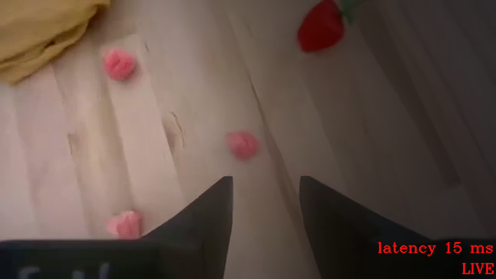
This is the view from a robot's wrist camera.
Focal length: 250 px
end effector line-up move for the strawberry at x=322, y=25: Right: 2.1 in, up: 2.9 in
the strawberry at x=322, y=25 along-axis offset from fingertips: 5.4 in
